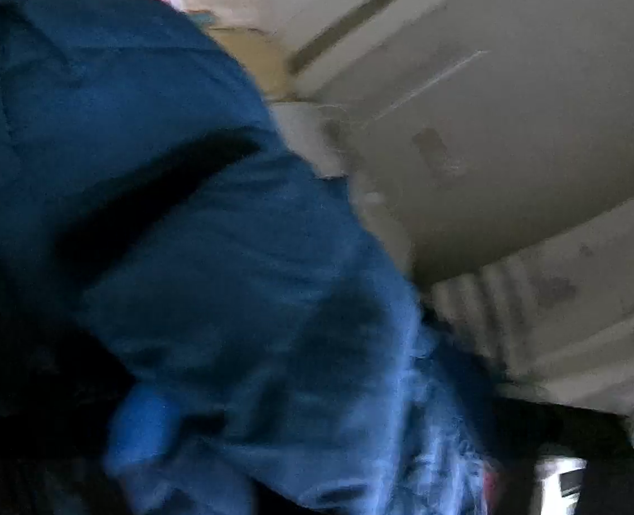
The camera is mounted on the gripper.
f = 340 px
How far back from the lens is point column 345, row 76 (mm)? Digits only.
826

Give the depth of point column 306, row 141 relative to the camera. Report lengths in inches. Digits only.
27.8

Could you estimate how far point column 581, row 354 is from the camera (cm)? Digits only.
42.3

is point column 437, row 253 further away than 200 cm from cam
No.

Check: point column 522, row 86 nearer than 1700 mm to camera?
Yes.

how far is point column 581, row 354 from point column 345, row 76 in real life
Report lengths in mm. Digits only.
838

